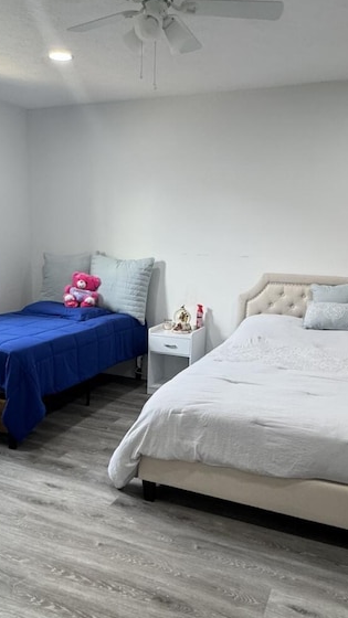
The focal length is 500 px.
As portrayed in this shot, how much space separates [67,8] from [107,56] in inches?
29.3

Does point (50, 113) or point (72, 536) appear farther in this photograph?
point (50, 113)

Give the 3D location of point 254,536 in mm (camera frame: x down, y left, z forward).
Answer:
(1086, -376, 2327)

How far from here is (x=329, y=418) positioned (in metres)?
2.25

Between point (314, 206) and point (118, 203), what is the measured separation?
5.75ft

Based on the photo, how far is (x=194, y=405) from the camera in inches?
95.5

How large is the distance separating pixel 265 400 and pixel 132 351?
216 centimetres

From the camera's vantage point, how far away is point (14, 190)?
4951 mm

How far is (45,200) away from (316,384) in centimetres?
349

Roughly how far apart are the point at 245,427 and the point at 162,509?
66 centimetres

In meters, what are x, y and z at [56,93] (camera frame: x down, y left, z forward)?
(-1.82, 1.02, 4.43)

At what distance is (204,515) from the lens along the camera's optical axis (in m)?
2.49

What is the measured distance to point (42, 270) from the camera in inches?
203

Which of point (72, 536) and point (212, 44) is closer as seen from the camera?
point (72, 536)

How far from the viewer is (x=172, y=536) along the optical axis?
2.28 meters

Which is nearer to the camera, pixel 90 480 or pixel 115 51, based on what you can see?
pixel 90 480

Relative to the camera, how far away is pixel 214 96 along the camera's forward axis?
4.40 m

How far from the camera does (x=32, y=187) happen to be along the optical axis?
5.13 m

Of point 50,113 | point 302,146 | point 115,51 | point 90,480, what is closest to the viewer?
point 90,480

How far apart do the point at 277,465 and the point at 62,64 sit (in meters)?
3.03

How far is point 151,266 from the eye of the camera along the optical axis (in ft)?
15.0

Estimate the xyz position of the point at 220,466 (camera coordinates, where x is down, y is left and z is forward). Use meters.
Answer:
(0.76, -0.22, 2.36)

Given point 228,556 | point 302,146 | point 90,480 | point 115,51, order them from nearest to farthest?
point 228,556 → point 90,480 → point 115,51 → point 302,146
